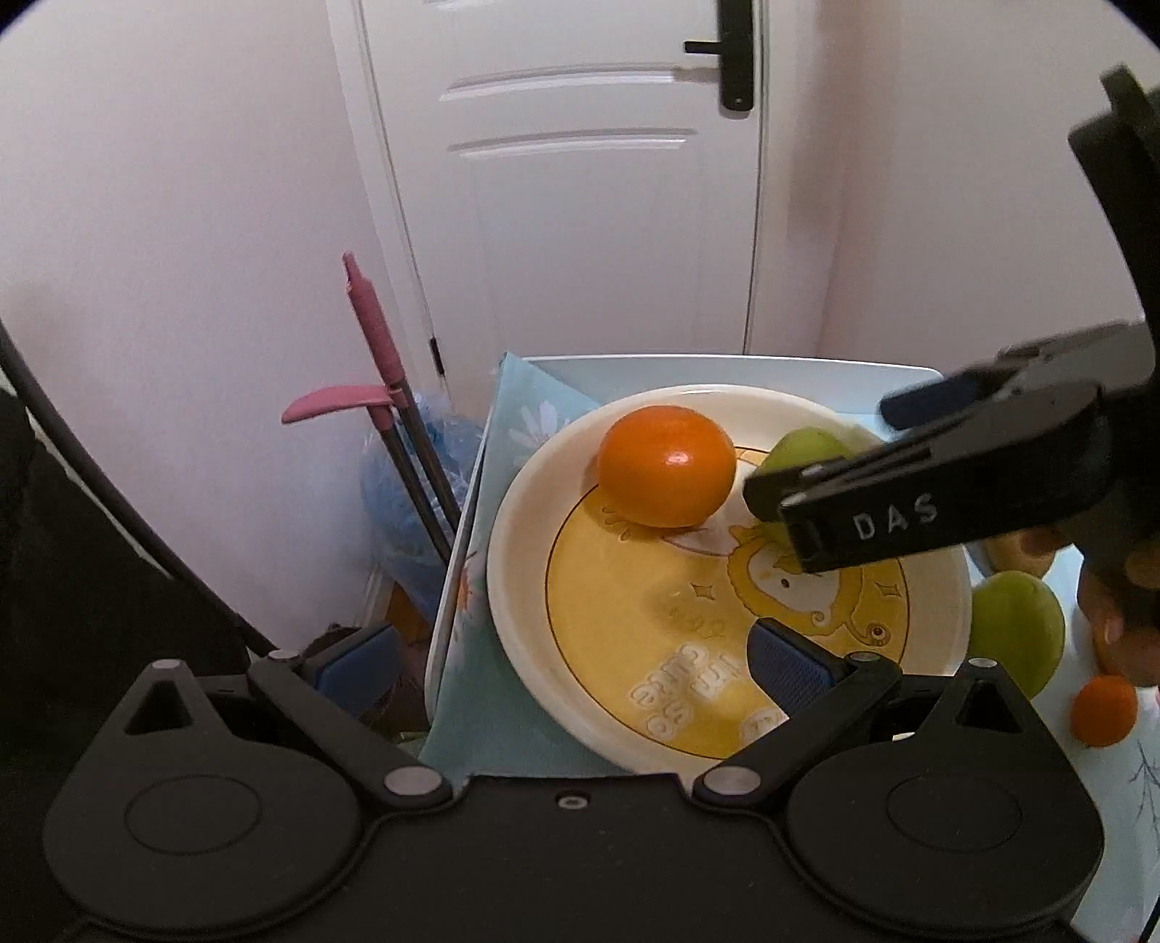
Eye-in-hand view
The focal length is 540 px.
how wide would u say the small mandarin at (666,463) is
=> about 6 centimeters
